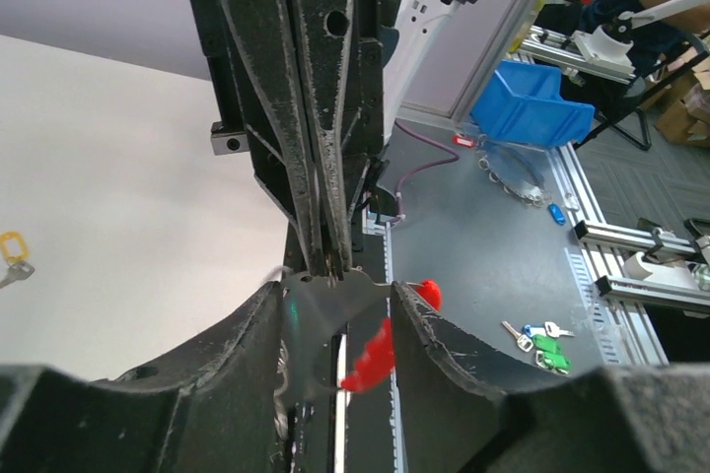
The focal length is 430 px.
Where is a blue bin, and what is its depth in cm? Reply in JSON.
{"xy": [521, 113], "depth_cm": 84.7}
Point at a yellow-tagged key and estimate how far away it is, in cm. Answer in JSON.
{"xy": [10, 236], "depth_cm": 53.1}
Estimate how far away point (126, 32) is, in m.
0.79
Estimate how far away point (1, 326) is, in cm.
46.9
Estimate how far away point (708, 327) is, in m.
0.79
